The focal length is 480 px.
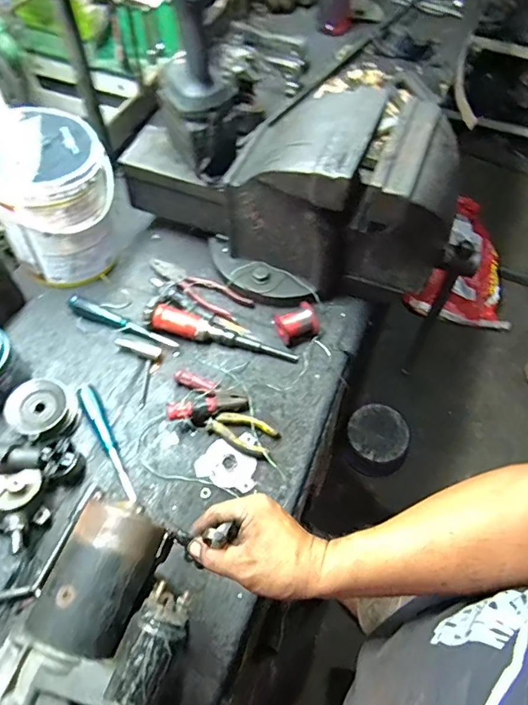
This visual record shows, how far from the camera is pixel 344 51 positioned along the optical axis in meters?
1.199

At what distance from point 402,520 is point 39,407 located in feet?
1.653

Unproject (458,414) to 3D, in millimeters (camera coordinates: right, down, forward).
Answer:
(714, 227, 1698)

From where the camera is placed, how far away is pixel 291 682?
1.160 metres

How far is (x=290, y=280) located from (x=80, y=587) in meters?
0.531

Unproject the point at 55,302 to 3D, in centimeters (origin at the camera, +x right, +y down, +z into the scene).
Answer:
(-34.1, -8.1, 80.7)

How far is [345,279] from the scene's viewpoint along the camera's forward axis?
0.790 metres

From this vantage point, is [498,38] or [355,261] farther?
[498,38]

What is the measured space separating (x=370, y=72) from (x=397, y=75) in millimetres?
62

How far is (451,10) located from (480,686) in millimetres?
1633

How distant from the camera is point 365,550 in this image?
0.420 m

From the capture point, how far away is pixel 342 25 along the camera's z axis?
122.2cm

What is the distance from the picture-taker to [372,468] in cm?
150.8

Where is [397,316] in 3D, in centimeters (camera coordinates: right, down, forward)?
(51.3, -13.5, 179.8)

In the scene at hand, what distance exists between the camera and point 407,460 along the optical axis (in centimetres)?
157.2

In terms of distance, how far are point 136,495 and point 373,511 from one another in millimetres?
962

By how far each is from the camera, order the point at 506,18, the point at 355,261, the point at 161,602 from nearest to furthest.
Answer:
the point at 161,602 → the point at 355,261 → the point at 506,18

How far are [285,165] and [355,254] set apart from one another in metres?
0.184

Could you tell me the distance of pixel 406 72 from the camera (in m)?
1.096

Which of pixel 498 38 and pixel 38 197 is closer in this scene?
pixel 38 197

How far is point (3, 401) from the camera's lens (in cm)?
68.3

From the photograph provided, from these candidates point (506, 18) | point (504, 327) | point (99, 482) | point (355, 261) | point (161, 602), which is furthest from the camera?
point (506, 18)

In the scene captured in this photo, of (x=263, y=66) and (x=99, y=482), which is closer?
(x=99, y=482)
